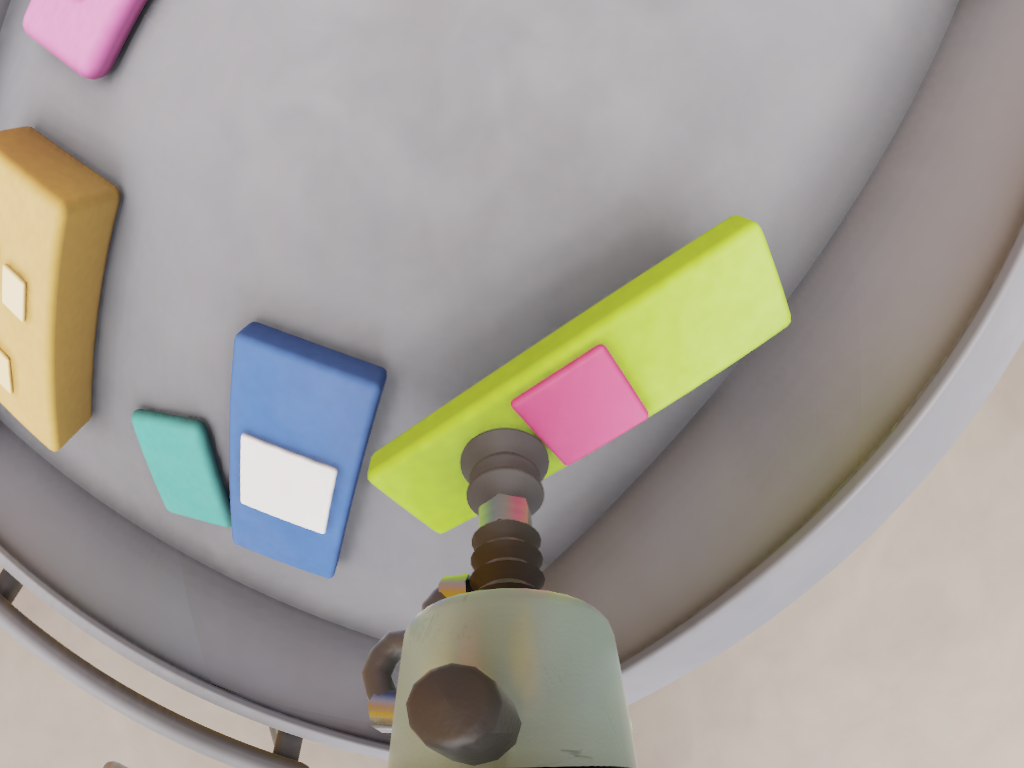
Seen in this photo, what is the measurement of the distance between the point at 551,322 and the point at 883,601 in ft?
6.075

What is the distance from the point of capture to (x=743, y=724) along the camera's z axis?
1.312 metres

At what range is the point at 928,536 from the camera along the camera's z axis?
1045mm

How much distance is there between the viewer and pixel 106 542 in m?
0.192

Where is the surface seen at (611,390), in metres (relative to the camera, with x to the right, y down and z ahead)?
(0.025, 0.002, 0.110)

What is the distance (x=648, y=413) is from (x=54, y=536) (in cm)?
34.9

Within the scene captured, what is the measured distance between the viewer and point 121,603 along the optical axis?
0.173 metres

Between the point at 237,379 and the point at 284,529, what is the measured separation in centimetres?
8.3

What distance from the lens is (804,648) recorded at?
1.296 metres

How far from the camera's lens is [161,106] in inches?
4.18

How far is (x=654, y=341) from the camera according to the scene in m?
0.107

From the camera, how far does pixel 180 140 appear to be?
11.5cm

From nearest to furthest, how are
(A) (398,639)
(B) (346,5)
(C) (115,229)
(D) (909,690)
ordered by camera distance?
(A) (398,639), (B) (346,5), (C) (115,229), (D) (909,690)

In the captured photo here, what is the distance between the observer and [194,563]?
0.228 meters

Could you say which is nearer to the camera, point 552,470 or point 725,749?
point 552,470

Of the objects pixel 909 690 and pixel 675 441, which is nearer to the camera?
pixel 675 441

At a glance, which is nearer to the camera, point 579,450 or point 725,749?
point 579,450

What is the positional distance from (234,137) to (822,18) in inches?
8.63

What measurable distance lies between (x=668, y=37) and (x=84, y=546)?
399mm

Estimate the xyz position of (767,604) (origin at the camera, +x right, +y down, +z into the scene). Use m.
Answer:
(0.083, 0.072, 0.116)

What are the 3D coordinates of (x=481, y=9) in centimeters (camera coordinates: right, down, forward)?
(-0.9, -11.6, 10.3)

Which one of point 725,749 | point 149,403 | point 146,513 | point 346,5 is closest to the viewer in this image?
point 346,5

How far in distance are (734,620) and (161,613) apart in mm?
304
